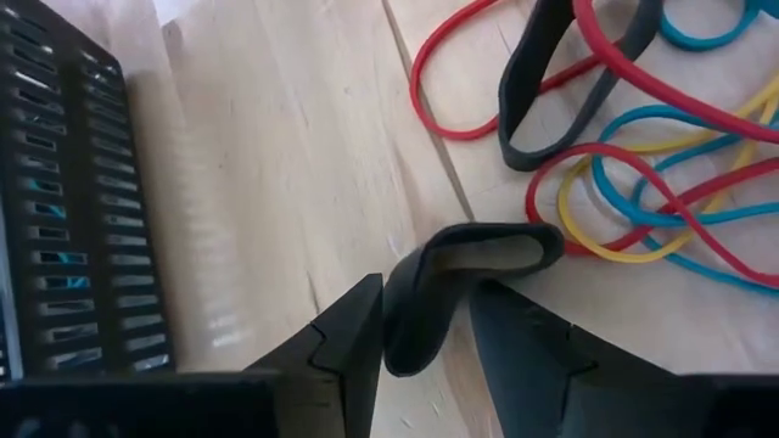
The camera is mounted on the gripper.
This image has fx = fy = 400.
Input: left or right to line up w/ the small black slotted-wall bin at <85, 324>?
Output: Looks like left.
